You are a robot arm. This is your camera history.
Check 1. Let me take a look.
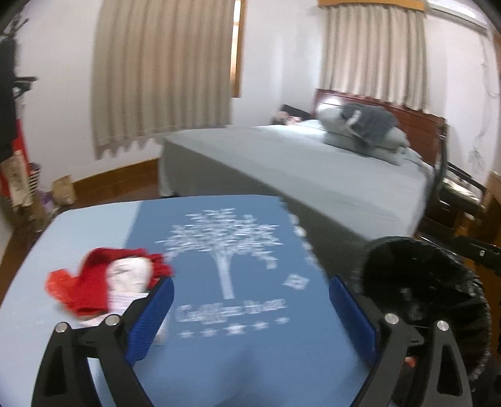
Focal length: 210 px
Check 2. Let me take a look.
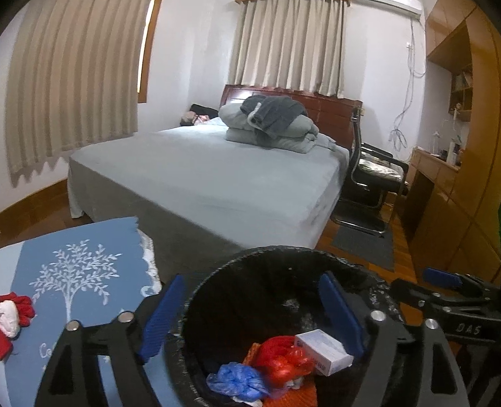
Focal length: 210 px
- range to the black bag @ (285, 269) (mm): 352
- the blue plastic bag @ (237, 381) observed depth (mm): 227
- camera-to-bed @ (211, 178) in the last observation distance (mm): 786
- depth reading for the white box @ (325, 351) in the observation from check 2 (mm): 244
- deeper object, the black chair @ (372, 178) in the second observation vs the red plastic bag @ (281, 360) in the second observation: black chair
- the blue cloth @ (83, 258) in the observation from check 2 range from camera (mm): 279
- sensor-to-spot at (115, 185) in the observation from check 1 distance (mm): 1761
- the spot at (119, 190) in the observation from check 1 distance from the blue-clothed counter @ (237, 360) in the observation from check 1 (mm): 2009
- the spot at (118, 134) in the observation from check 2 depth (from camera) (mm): 1804
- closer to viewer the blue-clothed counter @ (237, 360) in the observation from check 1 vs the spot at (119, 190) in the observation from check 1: blue-clothed counter @ (237, 360) in the observation from check 1
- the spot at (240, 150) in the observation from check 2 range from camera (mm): 1279
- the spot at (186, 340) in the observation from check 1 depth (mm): 180
